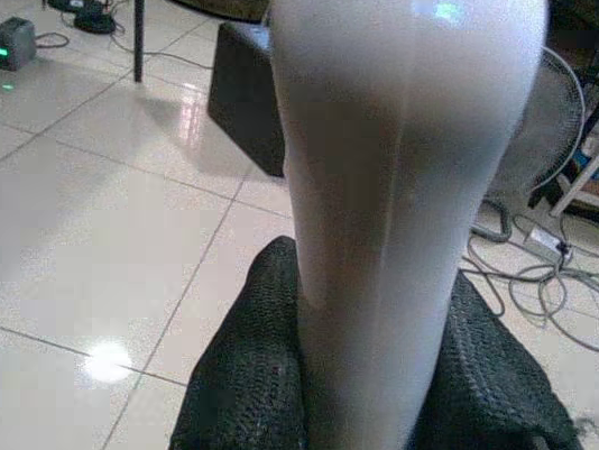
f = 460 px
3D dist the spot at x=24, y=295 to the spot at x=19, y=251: 10.5 cm
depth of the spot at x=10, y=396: 66.6 cm
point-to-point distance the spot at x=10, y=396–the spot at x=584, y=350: 115.1 cm
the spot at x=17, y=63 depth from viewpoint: 134.2 cm
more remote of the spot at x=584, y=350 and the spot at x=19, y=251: The spot at x=584, y=350
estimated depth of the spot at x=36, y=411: 66.1 cm
